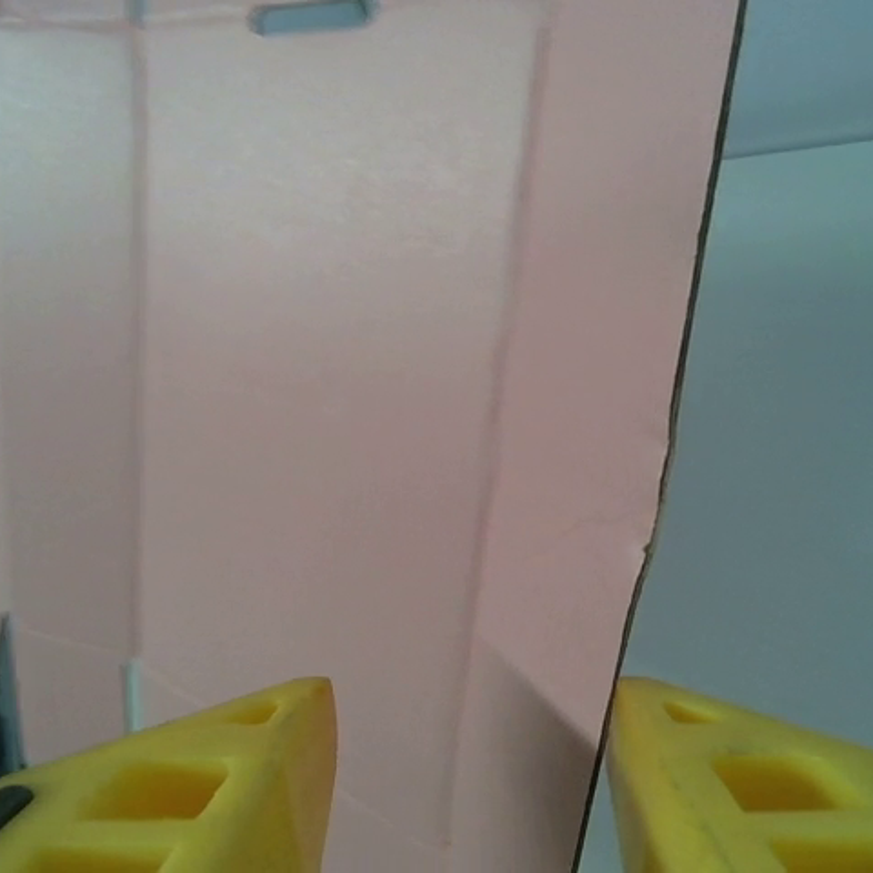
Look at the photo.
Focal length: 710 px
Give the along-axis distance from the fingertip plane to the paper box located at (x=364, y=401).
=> 4.8 centimeters
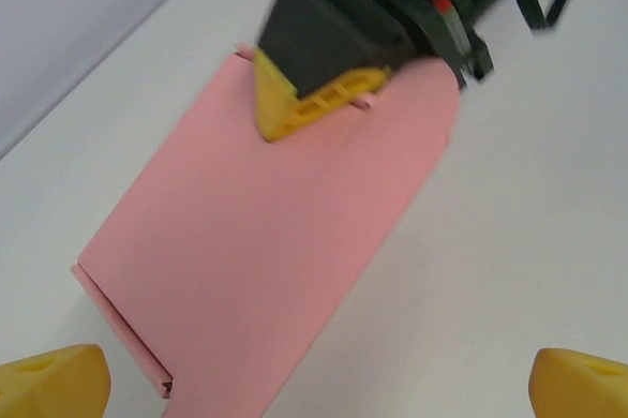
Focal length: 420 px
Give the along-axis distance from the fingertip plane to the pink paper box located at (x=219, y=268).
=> 8.7 centimeters
